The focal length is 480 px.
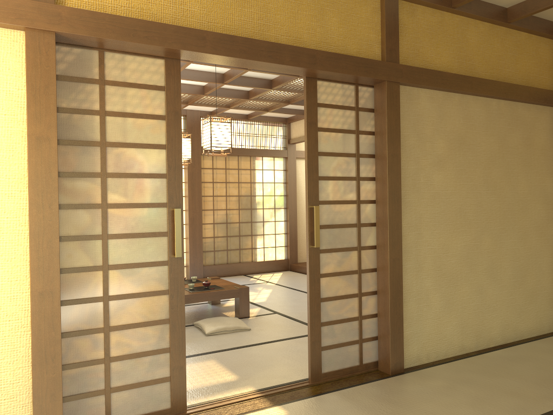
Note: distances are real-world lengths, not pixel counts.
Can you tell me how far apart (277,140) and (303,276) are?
8.84 feet

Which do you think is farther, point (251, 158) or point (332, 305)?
point (251, 158)

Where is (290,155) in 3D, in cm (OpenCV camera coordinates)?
(27, -102, 940)

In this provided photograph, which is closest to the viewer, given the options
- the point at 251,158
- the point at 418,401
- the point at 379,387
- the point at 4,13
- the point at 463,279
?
the point at 4,13

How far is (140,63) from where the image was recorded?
290 cm

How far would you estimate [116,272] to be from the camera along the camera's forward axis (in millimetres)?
2830

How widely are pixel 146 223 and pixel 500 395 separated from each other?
101 inches

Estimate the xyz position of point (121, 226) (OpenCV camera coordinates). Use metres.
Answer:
(-0.92, 0.11, 2.84)

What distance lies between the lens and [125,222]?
2853 millimetres

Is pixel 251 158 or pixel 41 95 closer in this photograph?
pixel 41 95

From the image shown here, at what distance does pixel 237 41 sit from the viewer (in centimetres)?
300

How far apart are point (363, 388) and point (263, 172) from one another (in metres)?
6.23

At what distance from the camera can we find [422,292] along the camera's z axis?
3872 mm

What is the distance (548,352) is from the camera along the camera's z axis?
4094mm

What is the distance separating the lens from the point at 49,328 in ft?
8.17

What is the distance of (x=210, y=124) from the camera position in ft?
15.0

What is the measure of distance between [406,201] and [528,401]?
1594 millimetres

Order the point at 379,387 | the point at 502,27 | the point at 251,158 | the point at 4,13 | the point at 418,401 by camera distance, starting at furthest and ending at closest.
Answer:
the point at 251,158 > the point at 502,27 > the point at 379,387 > the point at 418,401 > the point at 4,13

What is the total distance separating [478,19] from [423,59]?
0.78m

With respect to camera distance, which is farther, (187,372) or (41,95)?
(187,372)

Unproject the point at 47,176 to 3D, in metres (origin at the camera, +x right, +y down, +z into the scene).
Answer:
(-1.19, -0.16, 2.49)

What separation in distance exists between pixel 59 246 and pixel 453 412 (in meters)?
2.54

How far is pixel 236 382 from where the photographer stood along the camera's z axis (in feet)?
11.5
